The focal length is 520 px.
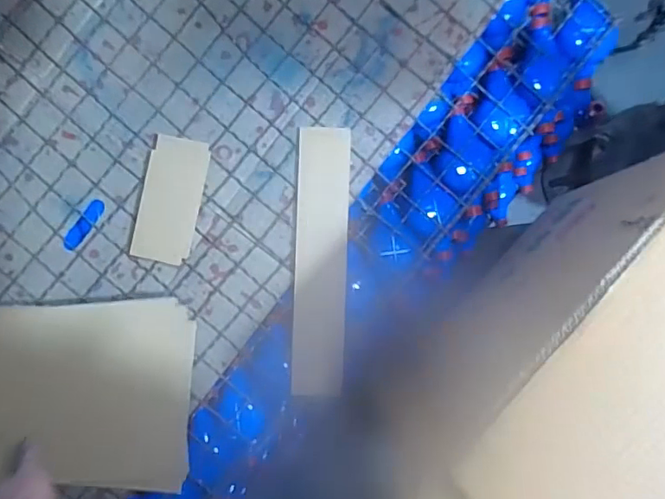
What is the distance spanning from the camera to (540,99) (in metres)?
0.729

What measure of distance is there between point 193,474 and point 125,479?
0.155 m

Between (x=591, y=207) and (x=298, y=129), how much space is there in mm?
381

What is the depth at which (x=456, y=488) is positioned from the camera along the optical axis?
475 mm

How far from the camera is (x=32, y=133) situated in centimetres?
70.1

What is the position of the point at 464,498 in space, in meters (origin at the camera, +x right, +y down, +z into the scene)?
(0.120, 0.227, 0.469)

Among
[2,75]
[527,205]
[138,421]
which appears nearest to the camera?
[2,75]

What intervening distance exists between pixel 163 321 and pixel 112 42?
0.417m

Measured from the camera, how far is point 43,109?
0.699m

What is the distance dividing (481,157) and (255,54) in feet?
1.134

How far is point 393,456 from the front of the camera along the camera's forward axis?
29.09 inches

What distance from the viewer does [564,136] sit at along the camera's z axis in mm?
933

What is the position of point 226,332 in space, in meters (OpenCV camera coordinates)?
(-0.151, 0.118, 0.726)

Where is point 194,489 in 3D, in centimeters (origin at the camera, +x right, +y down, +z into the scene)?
(-19.9, 34.6, 73.5)

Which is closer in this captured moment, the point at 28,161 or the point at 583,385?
the point at 583,385

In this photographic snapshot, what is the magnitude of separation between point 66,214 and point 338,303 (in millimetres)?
401

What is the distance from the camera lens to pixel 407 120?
720mm

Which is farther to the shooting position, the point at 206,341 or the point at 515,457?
the point at 206,341

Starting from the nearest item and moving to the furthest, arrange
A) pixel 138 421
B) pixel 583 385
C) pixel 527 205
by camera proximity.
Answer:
1. pixel 583 385
2. pixel 138 421
3. pixel 527 205

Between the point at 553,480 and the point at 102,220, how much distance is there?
625 mm

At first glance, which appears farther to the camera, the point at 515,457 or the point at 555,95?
the point at 555,95

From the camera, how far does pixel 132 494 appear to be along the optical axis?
73.4 centimetres

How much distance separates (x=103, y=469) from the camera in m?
0.791
